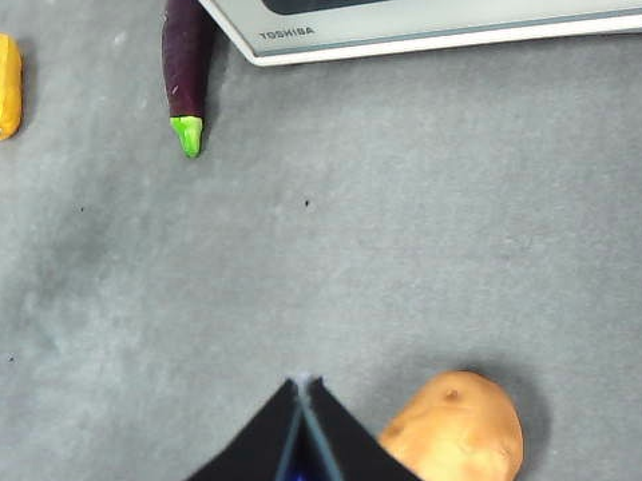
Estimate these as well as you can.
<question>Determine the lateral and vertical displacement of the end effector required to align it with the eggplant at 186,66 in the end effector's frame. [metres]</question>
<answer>Move 0.092 m to the left and 0.055 m up.</answer>
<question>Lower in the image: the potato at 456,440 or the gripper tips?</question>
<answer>The potato at 456,440 is lower in the image.</answer>
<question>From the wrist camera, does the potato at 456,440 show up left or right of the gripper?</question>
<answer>The potato at 456,440? right.</answer>
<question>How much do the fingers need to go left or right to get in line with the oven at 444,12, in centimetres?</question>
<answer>Looks like 8.1 cm to the right.</answer>
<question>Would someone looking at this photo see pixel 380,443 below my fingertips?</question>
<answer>Yes.</answer>
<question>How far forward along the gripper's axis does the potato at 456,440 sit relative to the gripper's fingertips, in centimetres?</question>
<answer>11.5 cm forward.</answer>
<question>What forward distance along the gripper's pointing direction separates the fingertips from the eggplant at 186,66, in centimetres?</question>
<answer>Roughly 37.9 cm.</answer>
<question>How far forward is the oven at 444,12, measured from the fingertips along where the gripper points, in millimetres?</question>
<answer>Approximately 273 mm.</answer>
